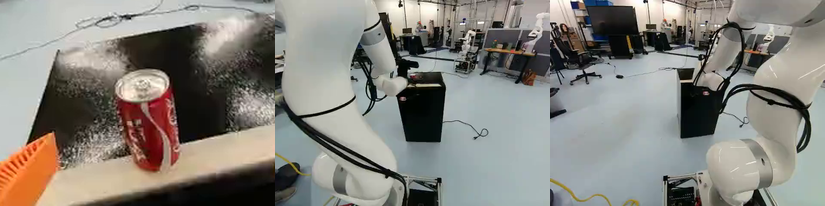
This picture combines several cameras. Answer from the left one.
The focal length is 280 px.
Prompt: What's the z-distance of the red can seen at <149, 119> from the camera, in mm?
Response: Roughly 271 millimeters.

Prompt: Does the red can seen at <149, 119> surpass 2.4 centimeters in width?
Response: Yes

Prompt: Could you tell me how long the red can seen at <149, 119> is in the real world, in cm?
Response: Approximately 11.4 centimeters.

